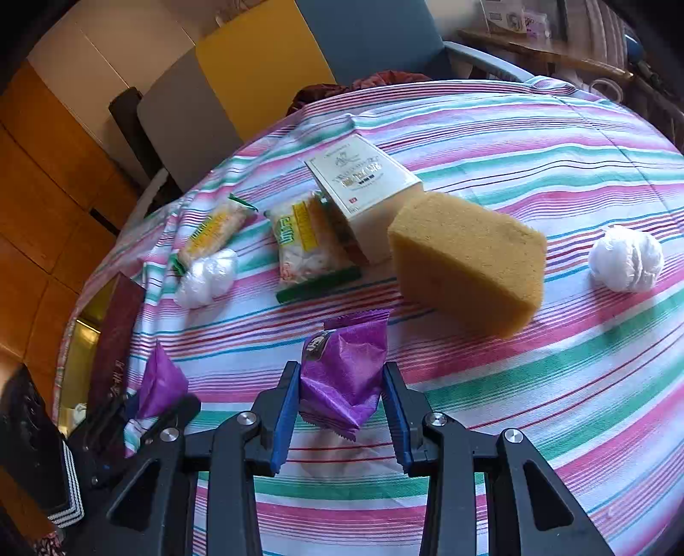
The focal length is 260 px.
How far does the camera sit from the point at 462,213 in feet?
0.376

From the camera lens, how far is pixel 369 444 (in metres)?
0.127

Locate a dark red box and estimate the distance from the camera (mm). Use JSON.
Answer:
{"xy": [115, 333], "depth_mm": 225}

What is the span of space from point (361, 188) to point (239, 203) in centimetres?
17.1

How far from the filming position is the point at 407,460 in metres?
0.063

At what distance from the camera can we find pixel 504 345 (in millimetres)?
125

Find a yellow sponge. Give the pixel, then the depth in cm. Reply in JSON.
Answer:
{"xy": [466, 265], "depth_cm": 10.6}

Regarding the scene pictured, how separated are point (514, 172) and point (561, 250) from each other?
8.9 cm

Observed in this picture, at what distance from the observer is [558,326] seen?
0.377 feet

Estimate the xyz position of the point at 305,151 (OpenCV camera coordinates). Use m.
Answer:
(-0.044, -0.189, 0.296)

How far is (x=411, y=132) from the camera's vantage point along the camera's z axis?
246mm

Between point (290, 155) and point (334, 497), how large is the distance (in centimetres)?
35.8

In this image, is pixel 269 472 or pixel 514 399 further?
pixel 514 399

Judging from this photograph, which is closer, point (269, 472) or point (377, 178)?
point (269, 472)

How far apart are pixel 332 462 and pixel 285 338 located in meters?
0.090

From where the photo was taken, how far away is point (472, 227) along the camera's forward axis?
0.359ft

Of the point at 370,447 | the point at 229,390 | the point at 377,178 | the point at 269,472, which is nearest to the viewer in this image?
the point at 269,472

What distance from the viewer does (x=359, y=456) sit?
0.411 ft

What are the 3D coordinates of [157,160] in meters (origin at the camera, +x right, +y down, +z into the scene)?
(-0.802, -0.610, 0.828)

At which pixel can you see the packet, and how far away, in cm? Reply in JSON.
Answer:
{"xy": [160, 380], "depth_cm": 13.9}

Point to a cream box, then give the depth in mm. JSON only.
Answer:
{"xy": [364, 180], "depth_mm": 156}
